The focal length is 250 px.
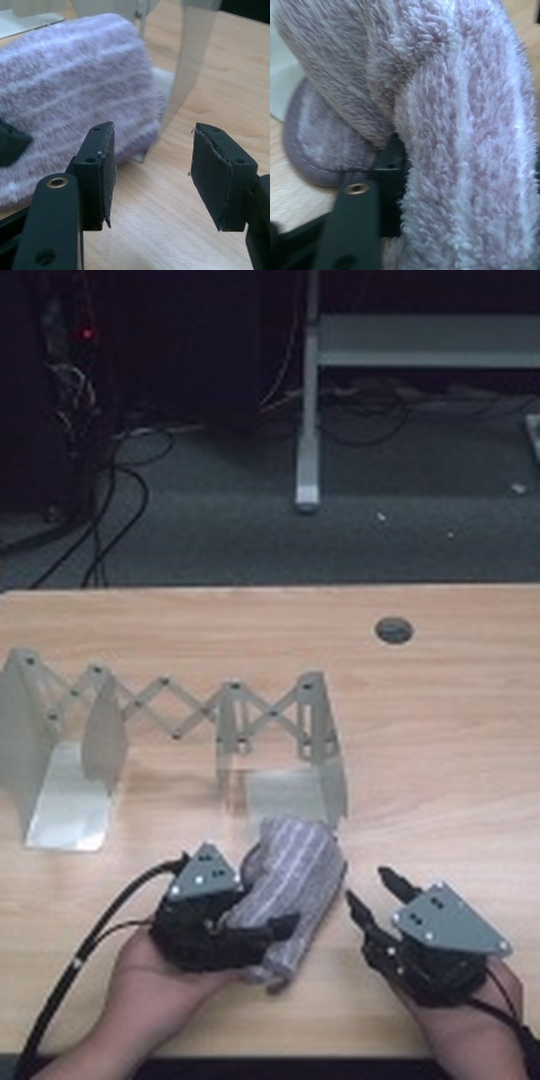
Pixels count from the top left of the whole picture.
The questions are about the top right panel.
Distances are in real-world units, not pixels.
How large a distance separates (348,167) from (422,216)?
0.047 metres

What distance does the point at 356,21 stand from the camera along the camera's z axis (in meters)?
0.085

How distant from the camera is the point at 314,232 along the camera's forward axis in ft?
0.226

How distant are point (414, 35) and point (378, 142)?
1.80 inches

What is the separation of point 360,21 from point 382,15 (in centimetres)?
1.1

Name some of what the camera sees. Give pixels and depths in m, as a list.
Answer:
- towel (466, 141): 0.064 m

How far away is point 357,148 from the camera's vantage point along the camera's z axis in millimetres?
104

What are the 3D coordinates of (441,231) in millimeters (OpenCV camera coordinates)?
(9, 25, 62)

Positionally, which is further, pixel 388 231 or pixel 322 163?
pixel 322 163

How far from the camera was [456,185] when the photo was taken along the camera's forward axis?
0.063 m

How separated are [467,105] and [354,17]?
4.9cm

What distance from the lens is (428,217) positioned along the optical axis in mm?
65

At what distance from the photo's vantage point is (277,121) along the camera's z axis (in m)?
0.132

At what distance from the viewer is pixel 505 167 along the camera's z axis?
62mm

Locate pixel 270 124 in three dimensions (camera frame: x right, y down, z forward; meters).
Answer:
(-0.067, -0.005, 0.131)

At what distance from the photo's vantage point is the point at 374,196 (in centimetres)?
6.9

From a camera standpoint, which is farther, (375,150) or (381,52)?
(375,150)

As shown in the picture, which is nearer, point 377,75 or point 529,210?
point 529,210
